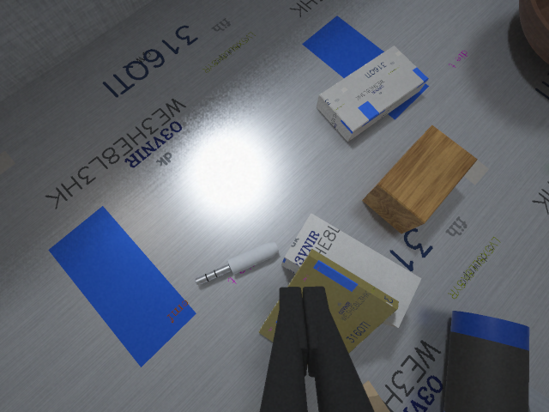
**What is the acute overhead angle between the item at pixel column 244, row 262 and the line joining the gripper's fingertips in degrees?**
23°

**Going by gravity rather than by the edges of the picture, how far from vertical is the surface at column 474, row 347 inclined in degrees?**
38°

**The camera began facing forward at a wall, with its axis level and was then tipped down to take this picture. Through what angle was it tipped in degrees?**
74°

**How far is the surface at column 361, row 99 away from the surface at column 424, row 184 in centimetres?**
10.0 cm

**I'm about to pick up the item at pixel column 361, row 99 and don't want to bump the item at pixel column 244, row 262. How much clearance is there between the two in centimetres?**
11.9 cm

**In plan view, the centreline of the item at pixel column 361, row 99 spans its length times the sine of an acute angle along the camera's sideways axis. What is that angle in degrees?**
50°

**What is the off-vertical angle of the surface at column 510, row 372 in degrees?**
89°

